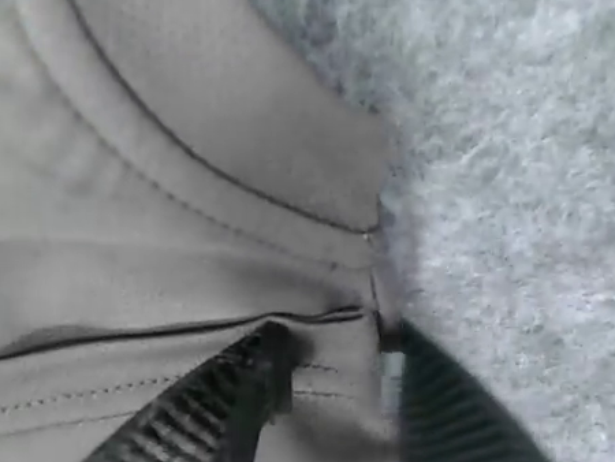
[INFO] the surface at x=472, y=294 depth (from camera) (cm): 12.3
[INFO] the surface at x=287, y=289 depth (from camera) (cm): 12.0
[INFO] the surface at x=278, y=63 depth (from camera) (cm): 10.0
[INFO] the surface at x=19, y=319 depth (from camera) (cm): 12.7
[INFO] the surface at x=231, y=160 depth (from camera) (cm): 10.8
